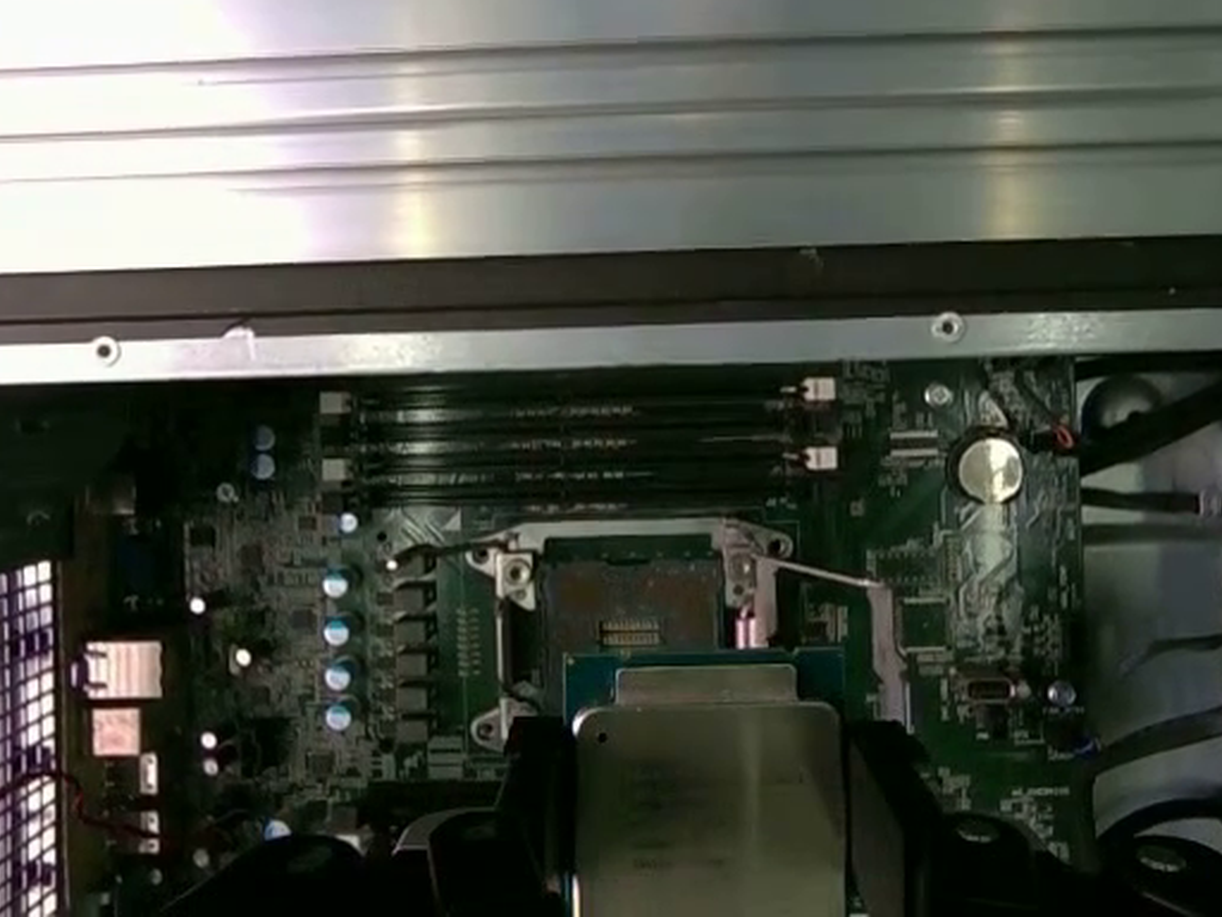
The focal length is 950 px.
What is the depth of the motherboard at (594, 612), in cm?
30.1
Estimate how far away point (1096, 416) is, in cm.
31.2
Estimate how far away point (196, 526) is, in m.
0.303
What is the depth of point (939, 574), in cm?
29.6
